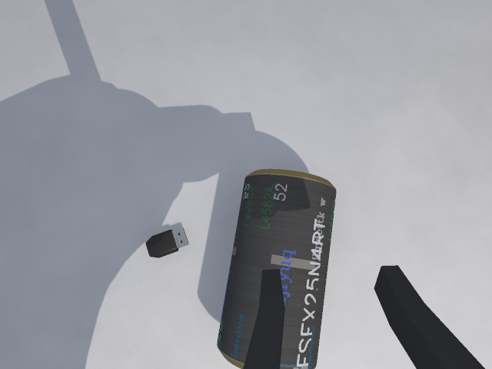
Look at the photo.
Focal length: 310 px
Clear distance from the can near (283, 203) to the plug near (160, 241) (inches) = 1.5
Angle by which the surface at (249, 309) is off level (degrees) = 33
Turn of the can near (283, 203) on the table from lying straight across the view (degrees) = 81
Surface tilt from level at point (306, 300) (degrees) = 27
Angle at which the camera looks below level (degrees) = 80
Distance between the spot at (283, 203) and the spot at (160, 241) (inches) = 4.1
